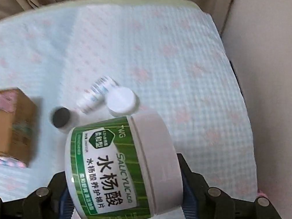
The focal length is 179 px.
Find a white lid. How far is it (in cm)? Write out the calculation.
Position in the image: (121, 99)
Endpoints: (106, 105), (137, 96)
Size in pixels = sqrt((137 - 106)^2 + (105 - 96)^2) = 32 px
Actual size ≈ 7.5 cm
Distance from the camera = focal length * actual size / size in pixels = 179 * 7.5 / 32 = 42.0 cm
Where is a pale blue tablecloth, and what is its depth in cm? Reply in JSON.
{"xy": [155, 52], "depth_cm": 49.9}
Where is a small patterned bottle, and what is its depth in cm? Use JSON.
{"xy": [95, 93], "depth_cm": 41.0}
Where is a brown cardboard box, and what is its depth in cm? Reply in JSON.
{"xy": [19, 128], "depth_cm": 35.7}
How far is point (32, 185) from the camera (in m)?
0.362
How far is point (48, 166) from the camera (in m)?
0.382
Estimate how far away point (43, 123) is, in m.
0.428
